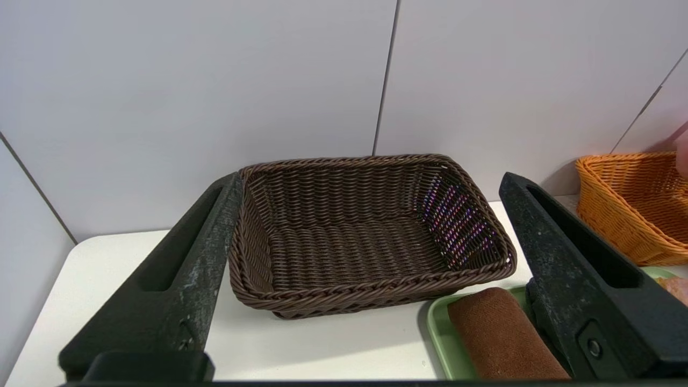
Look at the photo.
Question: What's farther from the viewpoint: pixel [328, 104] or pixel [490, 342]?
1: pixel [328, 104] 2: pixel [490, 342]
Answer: 1: pixel [328, 104]

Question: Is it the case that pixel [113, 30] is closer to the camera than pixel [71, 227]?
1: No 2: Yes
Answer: 2: Yes

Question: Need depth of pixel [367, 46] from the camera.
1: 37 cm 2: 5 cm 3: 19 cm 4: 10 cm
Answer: 1: 37 cm

